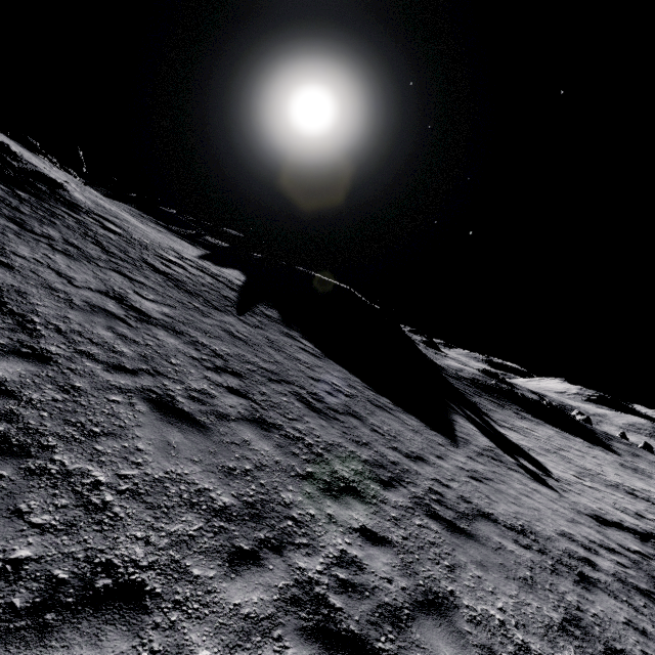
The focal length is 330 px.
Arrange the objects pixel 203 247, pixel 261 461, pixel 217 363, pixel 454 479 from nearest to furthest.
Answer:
pixel 261 461, pixel 217 363, pixel 454 479, pixel 203 247

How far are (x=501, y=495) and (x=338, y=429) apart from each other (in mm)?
5591

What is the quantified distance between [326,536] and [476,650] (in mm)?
2224

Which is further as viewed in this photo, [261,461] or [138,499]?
[261,461]

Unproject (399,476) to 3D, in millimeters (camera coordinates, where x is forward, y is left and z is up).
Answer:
(7828, -1725, -3559)

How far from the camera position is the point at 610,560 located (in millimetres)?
8812

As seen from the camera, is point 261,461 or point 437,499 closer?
point 261,461

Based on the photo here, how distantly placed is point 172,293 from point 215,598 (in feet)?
36.5

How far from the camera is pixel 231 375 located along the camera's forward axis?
330 inches

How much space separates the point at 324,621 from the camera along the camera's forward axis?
11.7ft

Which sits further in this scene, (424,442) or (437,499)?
(424,442)

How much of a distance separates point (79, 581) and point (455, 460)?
10709mm

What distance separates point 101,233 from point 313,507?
16.4 m

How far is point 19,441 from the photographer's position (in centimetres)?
377

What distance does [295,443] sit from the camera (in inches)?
268

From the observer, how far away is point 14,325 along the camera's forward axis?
18.7ft

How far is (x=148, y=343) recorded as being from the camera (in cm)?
768

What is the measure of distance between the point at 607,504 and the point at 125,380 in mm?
19615

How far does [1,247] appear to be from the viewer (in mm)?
8469

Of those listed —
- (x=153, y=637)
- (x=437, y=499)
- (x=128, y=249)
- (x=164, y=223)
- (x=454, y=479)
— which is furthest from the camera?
(x=164, y=223)

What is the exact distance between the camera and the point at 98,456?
4.11 metres

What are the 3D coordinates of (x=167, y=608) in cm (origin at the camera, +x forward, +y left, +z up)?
(299, 146, -256)

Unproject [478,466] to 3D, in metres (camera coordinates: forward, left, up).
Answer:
(11.52, -5.31, -4.88)
